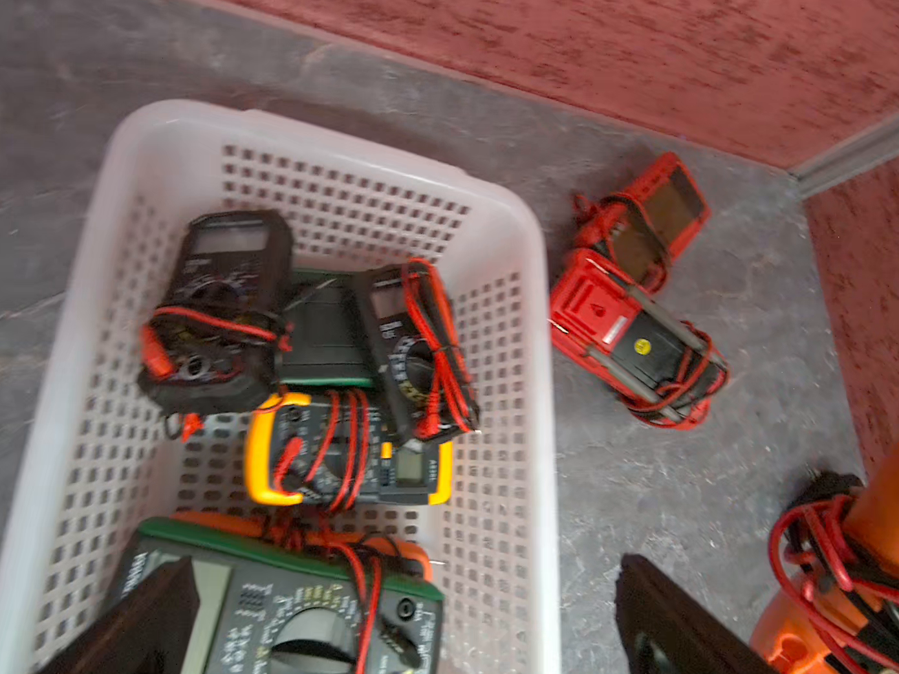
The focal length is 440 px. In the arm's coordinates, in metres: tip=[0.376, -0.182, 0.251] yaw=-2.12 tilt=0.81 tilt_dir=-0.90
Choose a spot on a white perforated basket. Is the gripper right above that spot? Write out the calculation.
White perforated basket: pixel (255, 121)
Spot straight below the gripper: (296, 507)
Offset right in the picture ≈ -0.044 m
Offset up in the picture ≈ 0.204 m
Picture right, in the arm's axes = (cos(yaw), sin(yaw)) = (cos(-2.12), sin(-2.12)) = (-0.522, -0.853)
Picture up, in the arm's axes = (-sin(yaw), cos(yaw)) = (0.853, -0.522)
Move = offset right * picture right + offset up * picture up = -0.044 * (-0.522, -0.853) + 0.204 * (0.853, -0.522) = (0.197, -0.069) m
Target = tip + move = (0.376, -0.182) + (0.197, -0.069) = (0.573, -0.251) m
Length of the move = sqrt(0.197^2 + (-0.069)^2) = 0.209 m
Lined up (within 0.02 m)? 0.209 >= 0.02, so no
